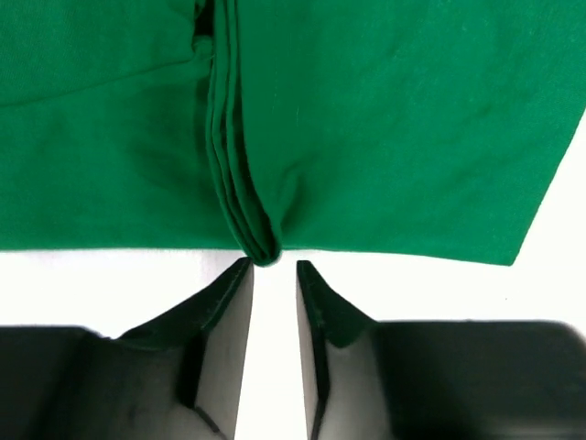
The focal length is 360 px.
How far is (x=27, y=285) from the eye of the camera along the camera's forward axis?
0.17 metres

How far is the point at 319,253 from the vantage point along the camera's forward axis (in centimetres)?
19.6

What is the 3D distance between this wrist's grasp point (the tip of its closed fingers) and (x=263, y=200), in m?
0.03

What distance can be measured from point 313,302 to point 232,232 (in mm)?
82

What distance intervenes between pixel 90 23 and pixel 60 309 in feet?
0.45

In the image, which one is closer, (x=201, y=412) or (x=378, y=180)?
(x=201, y=412)

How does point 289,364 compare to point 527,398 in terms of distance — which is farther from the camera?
point 289,364

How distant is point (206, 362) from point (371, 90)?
129 mm

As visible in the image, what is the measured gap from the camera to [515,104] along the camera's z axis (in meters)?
0.17

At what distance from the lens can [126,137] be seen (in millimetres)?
144

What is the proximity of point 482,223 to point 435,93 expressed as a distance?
7.8 cm

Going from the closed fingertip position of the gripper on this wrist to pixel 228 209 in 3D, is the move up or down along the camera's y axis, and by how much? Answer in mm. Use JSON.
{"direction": "up", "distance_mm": 24}

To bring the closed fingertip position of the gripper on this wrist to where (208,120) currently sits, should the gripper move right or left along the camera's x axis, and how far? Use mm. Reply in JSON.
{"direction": "left", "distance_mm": 27}

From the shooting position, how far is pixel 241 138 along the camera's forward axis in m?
0.15

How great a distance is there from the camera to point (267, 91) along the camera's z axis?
0.14 meters

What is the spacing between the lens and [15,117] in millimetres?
136

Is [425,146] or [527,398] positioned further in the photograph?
[425,146]

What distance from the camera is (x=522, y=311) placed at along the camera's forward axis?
0.823 feet

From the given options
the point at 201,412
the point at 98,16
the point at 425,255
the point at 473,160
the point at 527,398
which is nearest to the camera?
the point at 527,398

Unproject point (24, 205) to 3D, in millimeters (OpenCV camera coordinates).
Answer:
(-114, -9, 152)

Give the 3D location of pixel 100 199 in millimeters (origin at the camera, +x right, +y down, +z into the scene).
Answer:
(-83, -12, 155)

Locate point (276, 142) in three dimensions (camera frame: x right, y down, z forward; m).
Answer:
(-0.006, -0.036, 0.153)

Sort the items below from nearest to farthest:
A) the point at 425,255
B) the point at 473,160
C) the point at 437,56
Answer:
the point at 437,56, the point at 473,160, the point at 425,255

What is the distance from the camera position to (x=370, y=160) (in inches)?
6.53

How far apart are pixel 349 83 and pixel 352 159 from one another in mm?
33

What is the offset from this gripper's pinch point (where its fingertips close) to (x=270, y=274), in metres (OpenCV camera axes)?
(-0.005, 0.010, 0.047)

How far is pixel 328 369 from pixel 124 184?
0.416 ft
